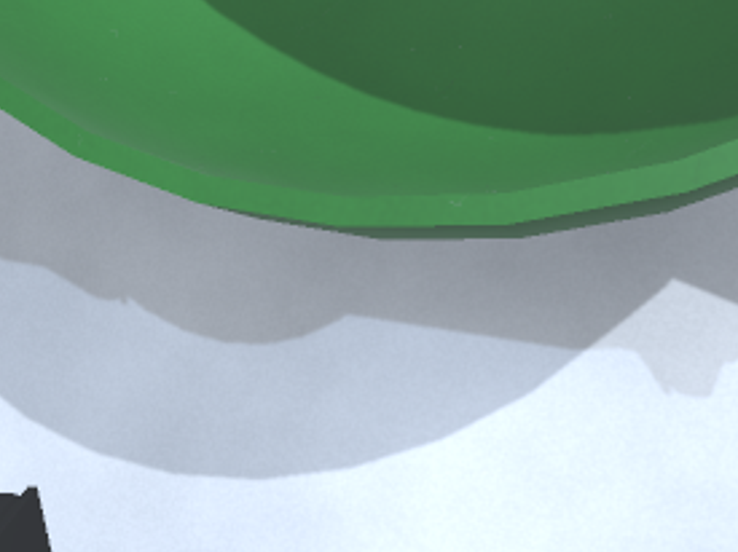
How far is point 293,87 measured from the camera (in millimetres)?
139

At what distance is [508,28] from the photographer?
0.142 metres

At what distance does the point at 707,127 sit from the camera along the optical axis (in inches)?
4.22

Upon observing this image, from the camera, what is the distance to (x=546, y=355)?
13.0 cm

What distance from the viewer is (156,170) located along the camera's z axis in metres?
0.085

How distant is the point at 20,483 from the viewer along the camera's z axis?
0.500 ft

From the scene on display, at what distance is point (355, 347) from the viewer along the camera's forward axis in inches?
5.52

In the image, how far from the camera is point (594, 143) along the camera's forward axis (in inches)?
4.59

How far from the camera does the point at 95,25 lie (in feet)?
0.424
